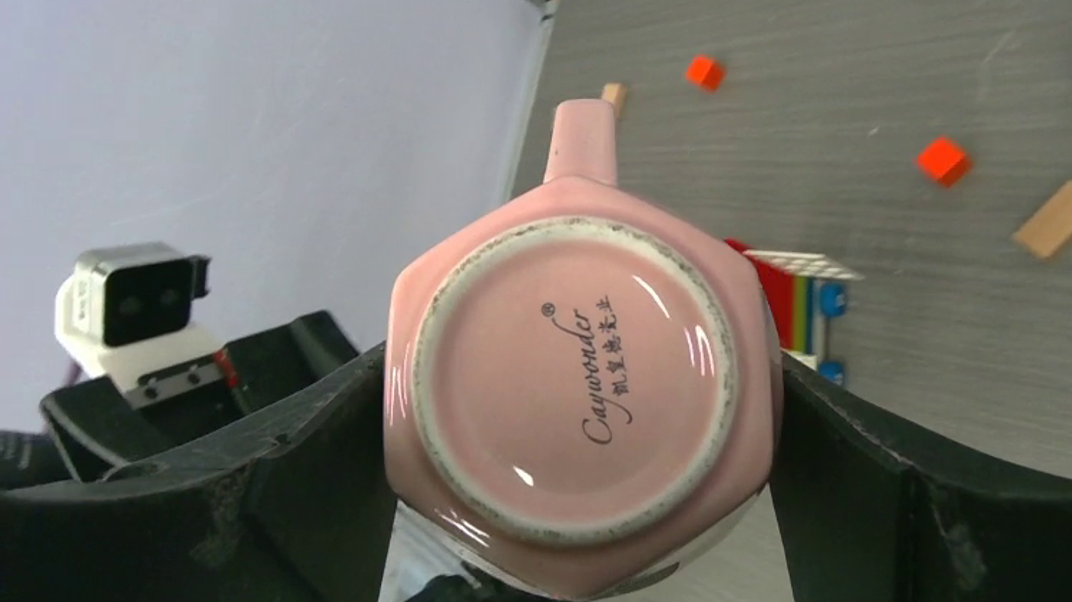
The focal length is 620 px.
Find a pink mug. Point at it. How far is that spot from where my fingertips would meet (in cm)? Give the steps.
Where the fingertips would meet: pixel (587, 361), depth ≈ 14.9 cm
Pink mug: pixel (584, 357), depth ≈ 9.6 cm
Forward = object depth - fingertip depth = 9.6 - 14.9 = -5.3 cm
Right of the fingertips ≈ 0.1 cm
Down from the fingertips ≈ -0.7 cm
Distance = √(forward² + right² + down²) = √((-5.3)² + 0.1² + (-0.7)²) = 5.3 cm
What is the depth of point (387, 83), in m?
0.779
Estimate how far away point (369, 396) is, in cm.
11.3
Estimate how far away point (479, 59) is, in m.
0.868
